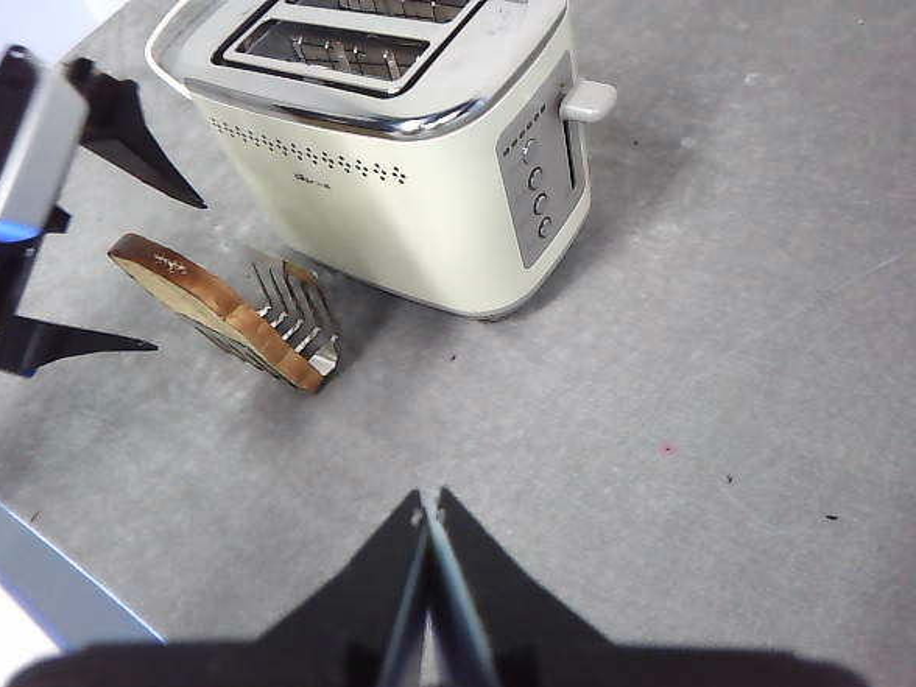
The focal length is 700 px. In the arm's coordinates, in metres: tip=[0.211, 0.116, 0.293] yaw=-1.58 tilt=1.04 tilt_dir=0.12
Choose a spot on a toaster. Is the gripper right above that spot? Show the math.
Toaster: at (402, 136)
Where the gripper would land: below the picture
Offset right in the picture ≈ -0.035 m
Offset up in the picture ≈ 0.271 m
Picture right, in the arm's axes = (cos(yaw), sin(yaw)) = (cos(-1.58), sin(-1.58)) = (-0.009, -1.000)
Picture up, in the arm's axes = (-sin(yaw), cos(yaw)) = (1.000, -0.009)
Move = offset right × picture right + offset up × picture up = -0.035 × (-0.009, -1.000) + 0.271 × (1.000, -0.009) = (0.271, 0.033) m
Goal = tip + move = (0.211, 0.116) + (0.271, 0.033) = (0.482, 0.149) m
Length of the move = √(0.271² + 0.033²) = 0.273 m
Lined up (within 0.02 m)? 0.273 ≥ 0.02, so no
